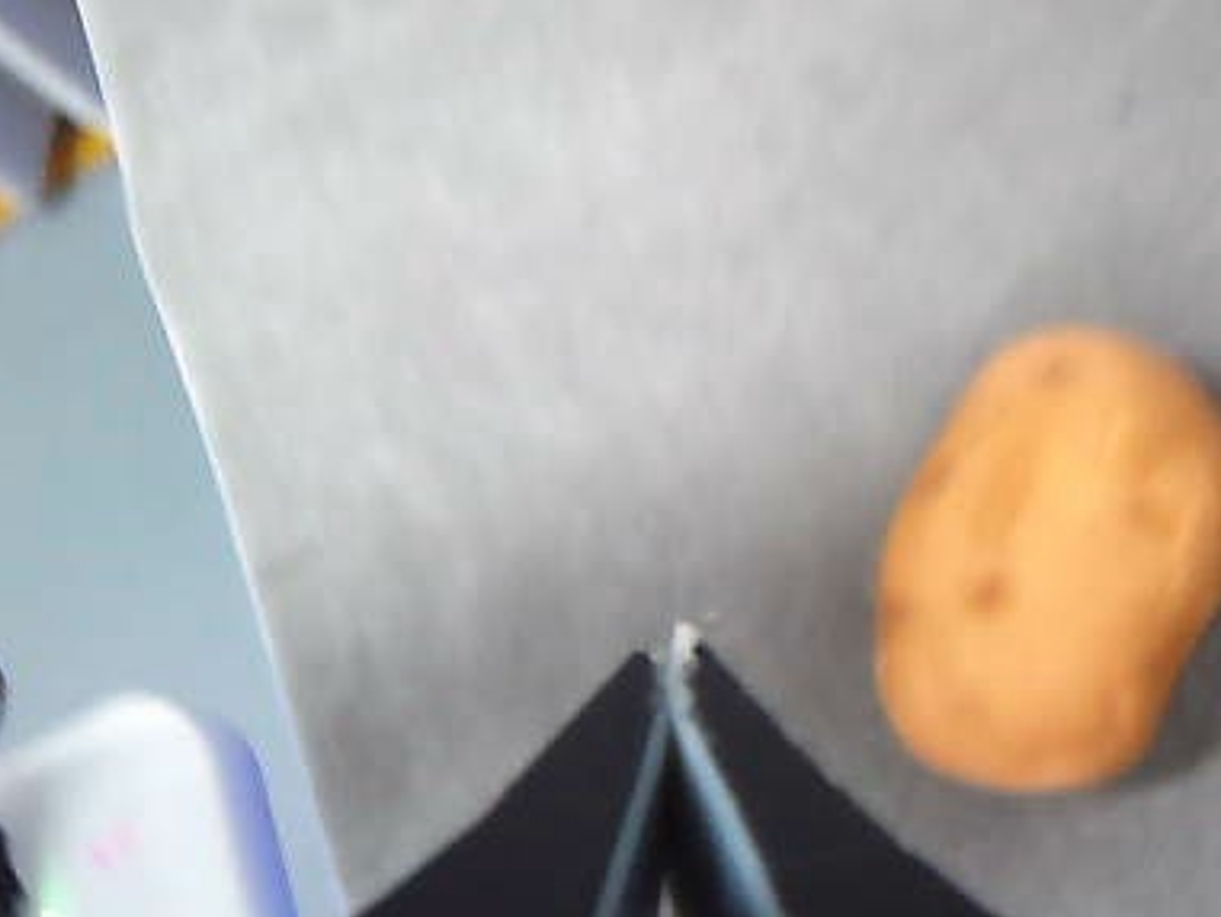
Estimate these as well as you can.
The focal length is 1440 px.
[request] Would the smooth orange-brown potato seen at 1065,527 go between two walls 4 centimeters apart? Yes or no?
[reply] no
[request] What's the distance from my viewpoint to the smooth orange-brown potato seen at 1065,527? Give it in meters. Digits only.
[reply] 0.256
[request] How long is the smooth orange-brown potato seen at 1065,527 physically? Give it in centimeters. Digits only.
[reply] 8.7
